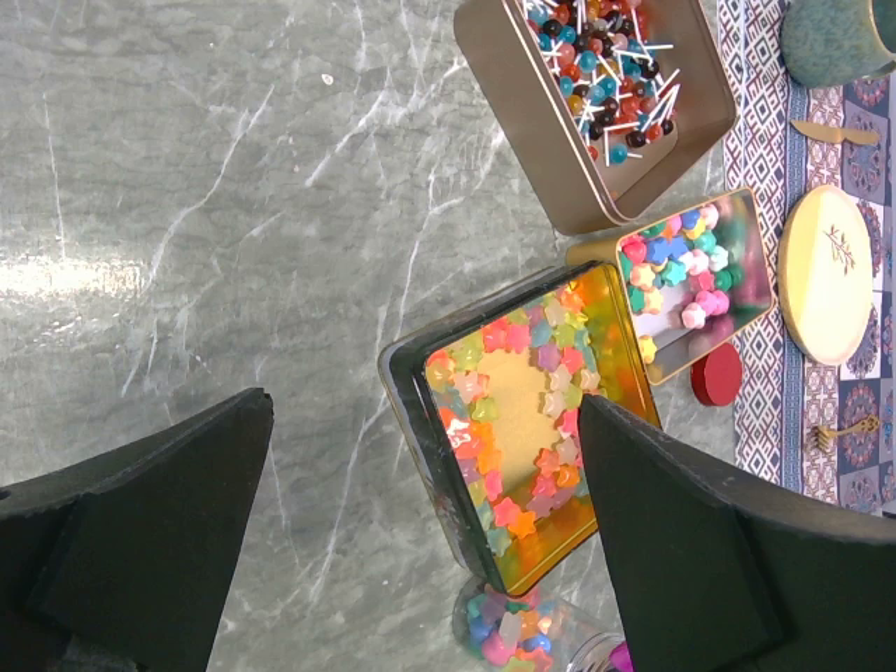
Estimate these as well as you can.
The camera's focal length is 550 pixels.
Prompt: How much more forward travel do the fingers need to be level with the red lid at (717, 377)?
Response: About 22.1 cm, forward only.

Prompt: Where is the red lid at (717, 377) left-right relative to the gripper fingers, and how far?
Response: About 25.8 cm right.

